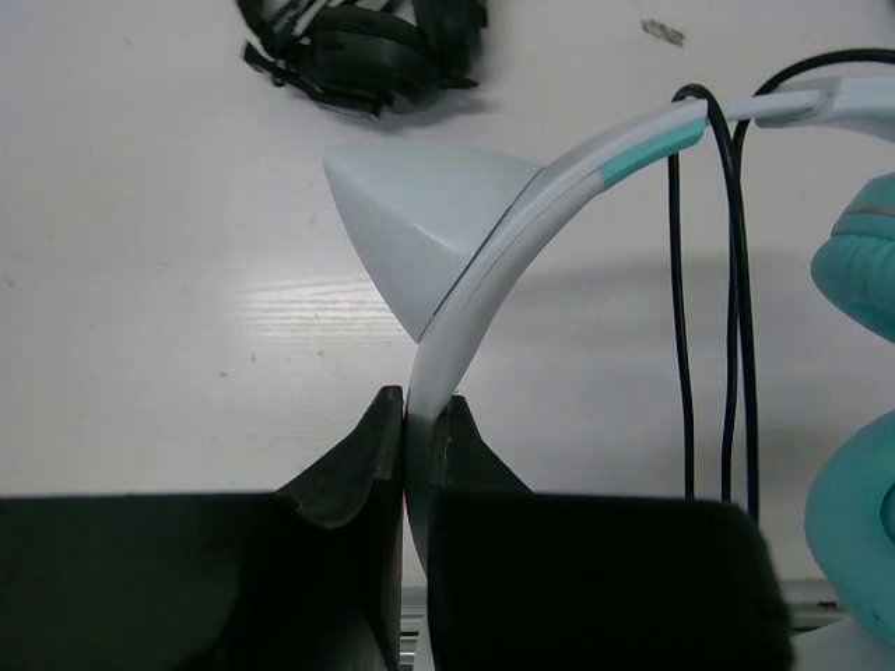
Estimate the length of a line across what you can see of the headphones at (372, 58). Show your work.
True size ≈ 15.9 cm
Endpoints: (244, 58), (476, 58)
Apparent size = 476 − 244 = 232 px
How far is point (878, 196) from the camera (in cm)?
12.8
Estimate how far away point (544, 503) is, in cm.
3.4
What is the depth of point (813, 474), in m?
0.38
